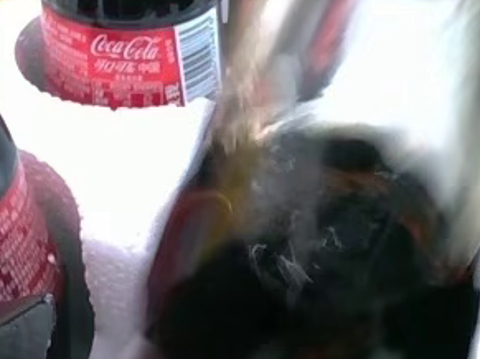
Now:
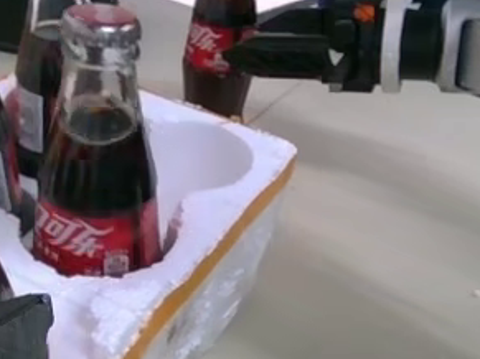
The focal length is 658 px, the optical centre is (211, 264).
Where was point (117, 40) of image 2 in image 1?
out of view
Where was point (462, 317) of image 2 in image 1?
out of view
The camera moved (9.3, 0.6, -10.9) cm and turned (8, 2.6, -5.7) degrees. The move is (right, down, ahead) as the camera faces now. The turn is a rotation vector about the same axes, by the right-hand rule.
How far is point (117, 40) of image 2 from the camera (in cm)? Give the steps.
In image 1: out of view, so can't triangulate
Estimated depth ≈ 23.2 cm
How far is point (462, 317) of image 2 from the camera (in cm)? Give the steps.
In image 1: out of view, so can't triangulate
Estimated depth ≈ 41.4 cm
